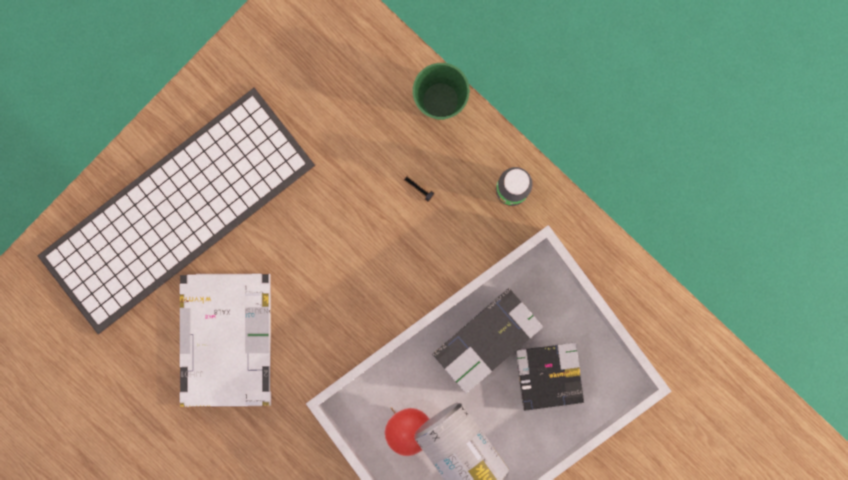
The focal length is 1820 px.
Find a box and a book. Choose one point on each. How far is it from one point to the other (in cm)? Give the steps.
Box: pixel (549, 376), depth ~ 233.1 cm
Book: pixel (225, 340), depth ~ 235.2 cm
Offset in the image plane ~ 42.1 cm
Depth offset = 235.2 - 233.1 = 2.1 cm
Straight-line distance = sqrt(offset in the image plane**2 + depth offset**2) = sqrt(42.1**2 + 2.1**2) = 42.2 cm
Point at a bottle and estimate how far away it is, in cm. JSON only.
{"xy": [514, 186], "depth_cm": 225.4}
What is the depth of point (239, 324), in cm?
235.3
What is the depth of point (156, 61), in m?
3.040
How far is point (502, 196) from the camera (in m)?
2.303
